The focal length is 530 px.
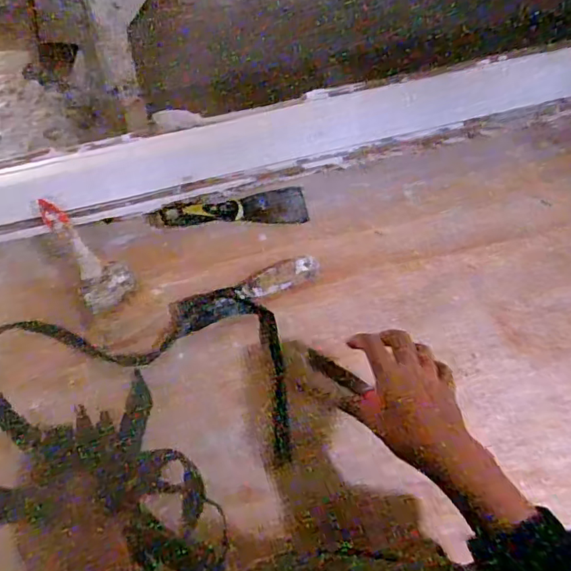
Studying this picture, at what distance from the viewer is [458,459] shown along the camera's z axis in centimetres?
47.5

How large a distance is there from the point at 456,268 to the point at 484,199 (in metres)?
0.119

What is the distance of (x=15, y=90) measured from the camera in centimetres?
185.0

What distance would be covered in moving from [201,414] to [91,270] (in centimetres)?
20.5

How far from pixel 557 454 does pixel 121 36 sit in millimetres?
1399

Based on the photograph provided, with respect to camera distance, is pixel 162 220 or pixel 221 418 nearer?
pixel 221 418

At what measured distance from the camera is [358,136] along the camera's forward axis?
2.417 ft

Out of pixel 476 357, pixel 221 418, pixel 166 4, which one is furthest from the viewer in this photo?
pixel 166 4

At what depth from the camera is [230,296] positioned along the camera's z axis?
0.626m

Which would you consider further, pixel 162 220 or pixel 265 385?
pixel 162 220

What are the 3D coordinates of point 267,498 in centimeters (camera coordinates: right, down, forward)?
(-2.1, 20.5, 55.3)

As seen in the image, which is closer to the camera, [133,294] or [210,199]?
[133,294]

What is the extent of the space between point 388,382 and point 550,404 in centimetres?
23.0

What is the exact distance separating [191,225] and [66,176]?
17.4 centimetres

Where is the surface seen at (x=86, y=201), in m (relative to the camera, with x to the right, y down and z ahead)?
(-0.252, -0.105, 0.636)

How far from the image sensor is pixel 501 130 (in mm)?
744

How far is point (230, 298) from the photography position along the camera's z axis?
62.4 centimetres

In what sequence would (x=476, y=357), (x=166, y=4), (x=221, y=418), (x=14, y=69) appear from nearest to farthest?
(x=221, y=418), (x=476, y=357), (x=166, y=4), (x=14, y=69)

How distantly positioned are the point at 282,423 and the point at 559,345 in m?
0.336

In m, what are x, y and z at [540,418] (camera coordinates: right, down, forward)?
(0.268, 0.137, 0.624)

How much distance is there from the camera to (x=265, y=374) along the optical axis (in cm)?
59.8

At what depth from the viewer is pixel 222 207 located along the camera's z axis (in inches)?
27.17

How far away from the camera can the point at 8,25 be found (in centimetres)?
181.1
